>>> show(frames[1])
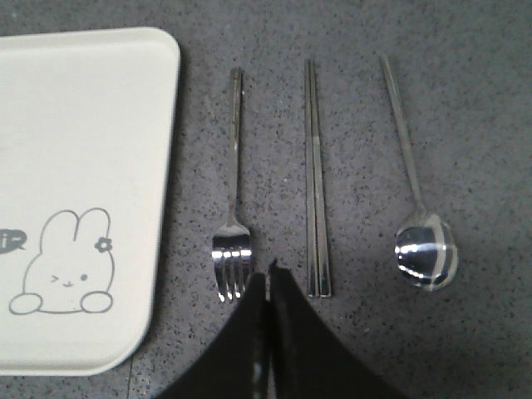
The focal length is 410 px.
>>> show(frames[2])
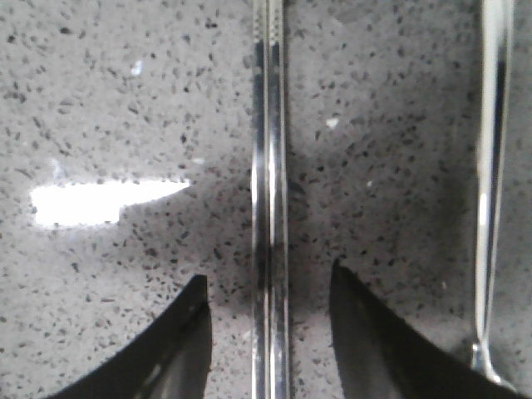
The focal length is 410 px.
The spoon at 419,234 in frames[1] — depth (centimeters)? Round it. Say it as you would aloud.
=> twenty-six centimetres
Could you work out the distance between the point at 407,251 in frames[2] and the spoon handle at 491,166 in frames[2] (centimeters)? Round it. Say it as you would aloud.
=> four centimetres
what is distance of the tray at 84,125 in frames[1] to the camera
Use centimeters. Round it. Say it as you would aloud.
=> thirty-two centimetres
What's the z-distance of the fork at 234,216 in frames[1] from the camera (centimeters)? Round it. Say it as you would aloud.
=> twenty-seven centimetres
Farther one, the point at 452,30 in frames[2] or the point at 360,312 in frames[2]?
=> the point at 452,30 in frames[2]
